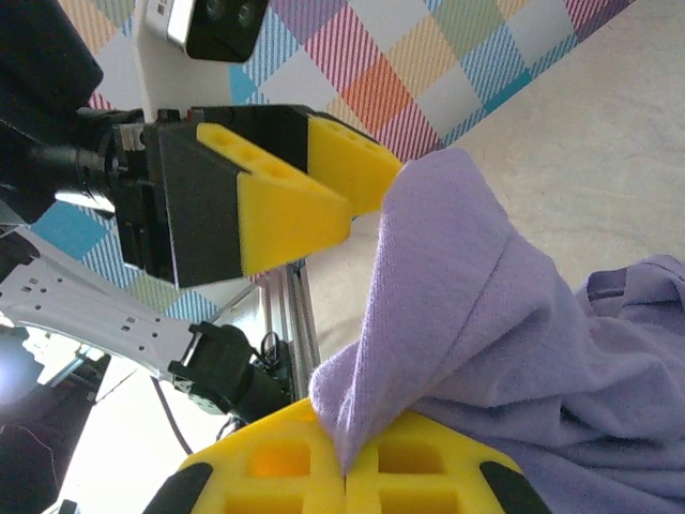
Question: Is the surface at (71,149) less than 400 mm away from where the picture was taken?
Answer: yes

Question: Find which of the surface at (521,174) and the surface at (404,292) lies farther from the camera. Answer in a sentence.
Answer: For the surface at (521,174) versus the surface at (404,292), the deeper object is the surface at (521,174).

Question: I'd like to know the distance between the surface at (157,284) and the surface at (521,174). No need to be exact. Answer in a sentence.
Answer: As the crow flies, the surface at (157,284) to the surface at (521,174) is 625 mm.

